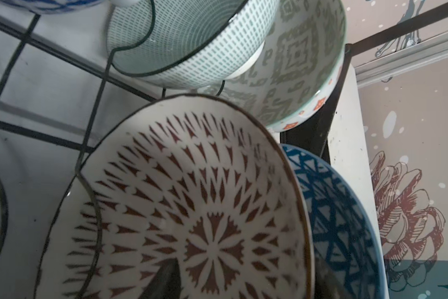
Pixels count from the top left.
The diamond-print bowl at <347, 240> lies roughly 5 cm from the fingertips.
